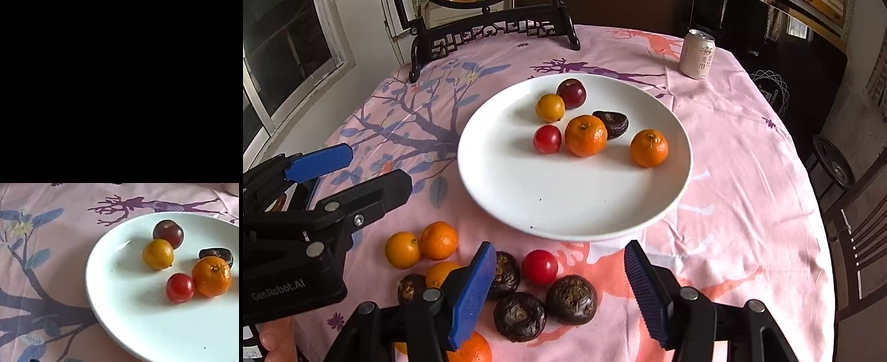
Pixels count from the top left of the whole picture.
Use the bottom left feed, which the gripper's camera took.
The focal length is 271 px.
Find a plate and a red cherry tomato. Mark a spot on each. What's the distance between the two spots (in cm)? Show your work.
Plate: at (204, 353), depth ~ 25.2 cm
Red cherry tomato: at (179, 287), depth ~ 28.3 cm
Gap across the image ~ 6.8 cm
Depth gap = 28.3 - 25.2 = 3.1 cm
Total distance = sqrt(gap across the image**2 + depth gap**2) = sqrt(6.8**2 + 3.1**2) = 7.5 cm
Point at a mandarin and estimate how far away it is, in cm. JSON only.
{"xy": [212, 276], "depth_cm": 28.6}
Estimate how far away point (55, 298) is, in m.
0.296
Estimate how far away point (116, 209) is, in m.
0.432
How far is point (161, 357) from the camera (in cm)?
24.3
